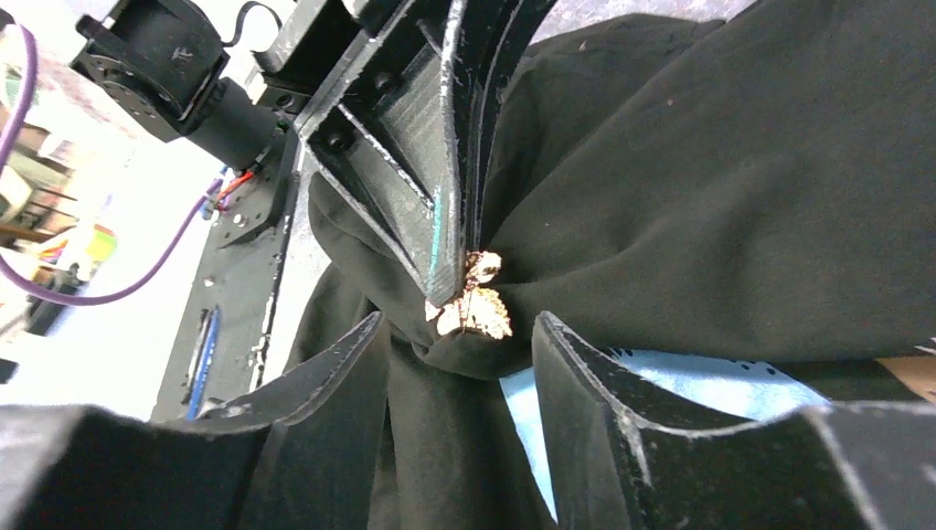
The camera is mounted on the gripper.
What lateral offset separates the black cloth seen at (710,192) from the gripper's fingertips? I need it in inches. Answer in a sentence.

Measured left/right from the fingertips, the black cloth seen at (710,192) sits 3.6in right.

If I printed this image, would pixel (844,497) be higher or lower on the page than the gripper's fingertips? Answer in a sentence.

Pixel (844,497) is lower in the image.

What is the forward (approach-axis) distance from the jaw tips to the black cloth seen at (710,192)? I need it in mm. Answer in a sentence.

The approach-axis offset between the TCP and the black cloth seen at (710,192) is 48mm.

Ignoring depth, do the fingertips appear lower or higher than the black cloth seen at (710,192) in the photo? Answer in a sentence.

The fingertips are lower in the photo.

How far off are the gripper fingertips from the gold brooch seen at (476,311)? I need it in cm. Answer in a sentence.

The straight-line distance between the gripper tips and the gold brooch seen at (476,311) is 2.0cm.

